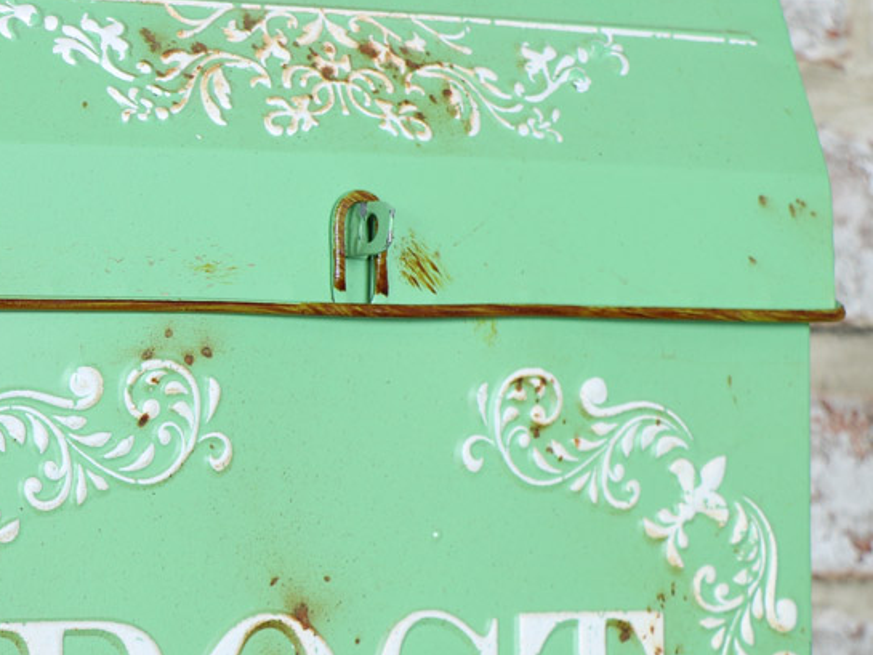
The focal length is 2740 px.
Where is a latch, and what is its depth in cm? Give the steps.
Pixel: (361, 245)
Endpoints: (359, 300), (362, 191)
Apparent span = √((362 − 359)² + (300 − 191)²) = 109 px
True span ≈ 2.4 cm
Depth = focal length × true span ÷ apparent span = 2740 × 2.4 ÷ 109 = 60.3 cm
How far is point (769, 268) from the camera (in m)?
0.648
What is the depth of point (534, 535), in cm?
62.9
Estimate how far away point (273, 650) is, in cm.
60.8
